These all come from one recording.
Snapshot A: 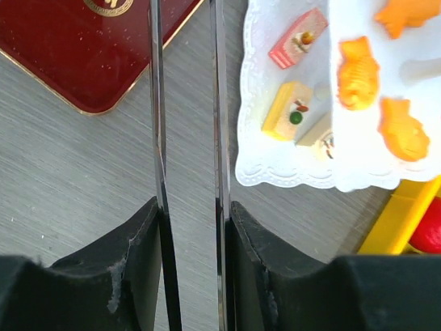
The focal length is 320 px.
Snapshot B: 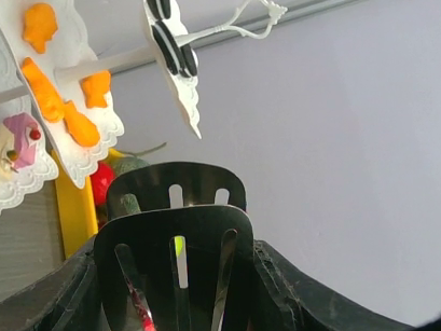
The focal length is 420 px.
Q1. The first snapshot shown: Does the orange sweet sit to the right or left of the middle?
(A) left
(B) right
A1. B

